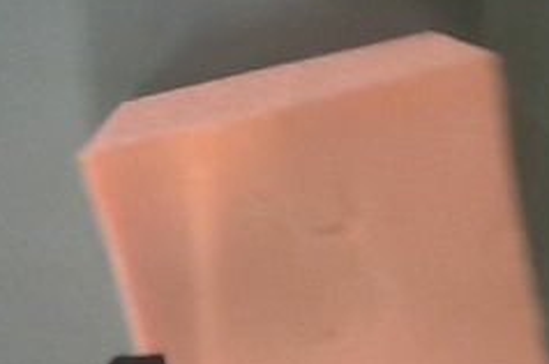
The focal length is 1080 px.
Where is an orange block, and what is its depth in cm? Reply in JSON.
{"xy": [312, 229], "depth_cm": 15.2}
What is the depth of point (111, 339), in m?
0.215
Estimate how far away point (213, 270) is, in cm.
15.2
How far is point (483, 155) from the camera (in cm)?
15.2
